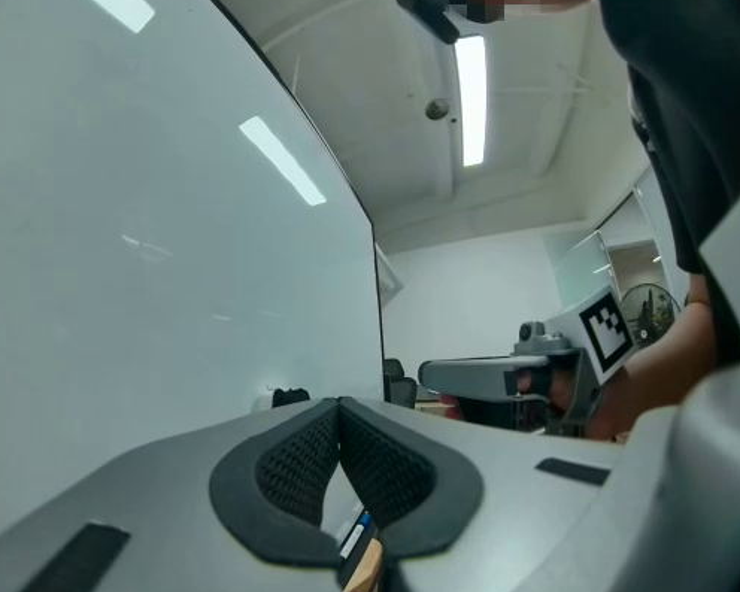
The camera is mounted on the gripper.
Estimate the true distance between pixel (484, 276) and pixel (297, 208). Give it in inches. 129.2 in
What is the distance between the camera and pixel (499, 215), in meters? 3.309 m
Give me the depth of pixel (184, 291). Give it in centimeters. 14.2 cm
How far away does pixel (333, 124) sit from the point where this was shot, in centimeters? 215.8 cm
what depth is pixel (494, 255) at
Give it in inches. 124.6 in
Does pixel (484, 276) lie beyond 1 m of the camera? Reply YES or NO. YES
